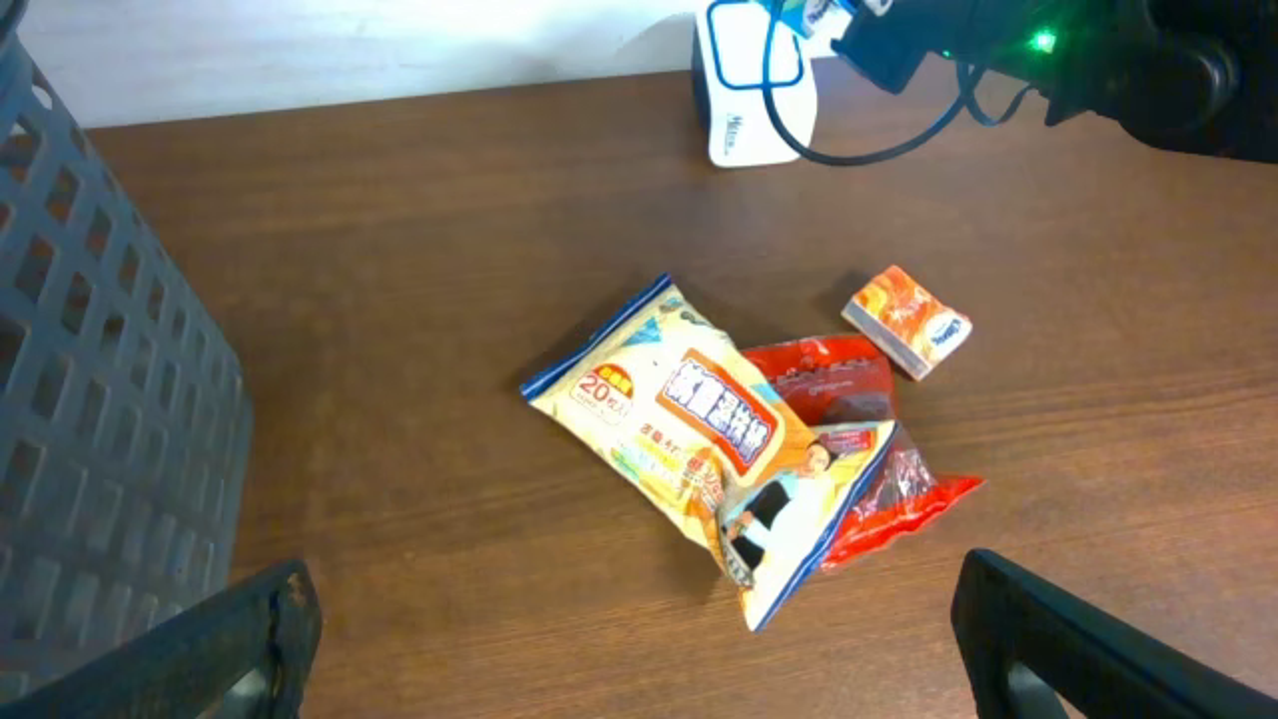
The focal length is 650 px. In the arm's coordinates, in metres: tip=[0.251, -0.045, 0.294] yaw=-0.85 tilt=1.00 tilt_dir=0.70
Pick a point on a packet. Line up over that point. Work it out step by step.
Packet: pixel (659, 396)
Spot straight below the gripper: (621, 706)
Error right in the image ≈ 0.020 m
Error up in the image ≈ 0.170 m
Image right, in the arm's axes = (cos(yaw), sin(yaw)) = (cos(-0.85), sin(-0.85)) = (0.660, -0.751)
Image up, in the arm's axes = (-sin(yaw), cos(yaw)) = (0.751, 0.660)
Move = error right × image right + error up × image up = 0.020 × (0.660, -0.751) + 0.170 × (0.751, 0.660) = (0.141, 0.097) m
Goal = tip + move = (0.251, -0.045) + (0.141, 0.097) = (0.392, 0.052) m
Length of the move = √(0.141² + 0.097²) = 0.171 m
Lined up to begin with (within 0.02 m)? 0.171 ≥ 0.02, so no
